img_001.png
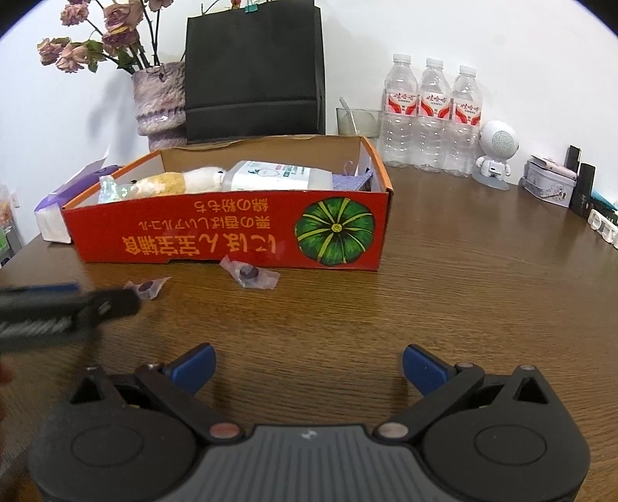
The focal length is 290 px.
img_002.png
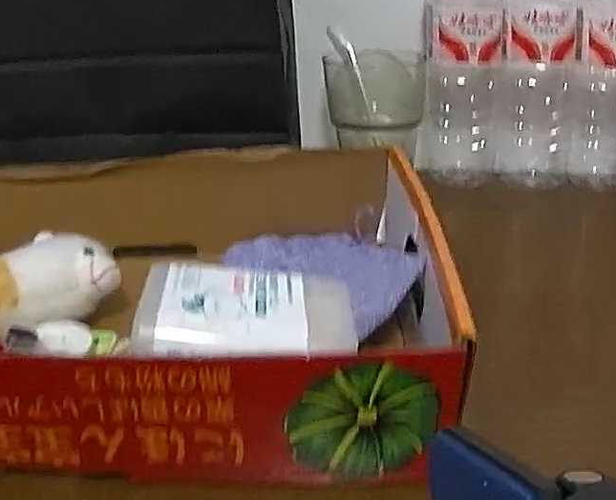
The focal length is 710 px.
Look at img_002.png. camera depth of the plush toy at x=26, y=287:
34.6 cm
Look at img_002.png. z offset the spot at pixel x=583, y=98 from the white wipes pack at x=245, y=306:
28.4 cm
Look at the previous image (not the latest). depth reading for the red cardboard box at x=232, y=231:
21.7 cm
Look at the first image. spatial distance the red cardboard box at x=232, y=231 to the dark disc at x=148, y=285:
9.1 cm
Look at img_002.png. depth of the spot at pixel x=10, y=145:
54.2 cm
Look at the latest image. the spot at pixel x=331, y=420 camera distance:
26.1 cm
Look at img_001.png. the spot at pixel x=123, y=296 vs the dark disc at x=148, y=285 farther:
the dark disc at x=148, y=285
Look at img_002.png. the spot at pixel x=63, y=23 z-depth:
50.4 cm
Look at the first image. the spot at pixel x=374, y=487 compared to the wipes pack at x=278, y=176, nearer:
the spot at pixel x=374, y=487
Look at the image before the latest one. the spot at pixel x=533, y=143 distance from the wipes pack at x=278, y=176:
58.7 cm
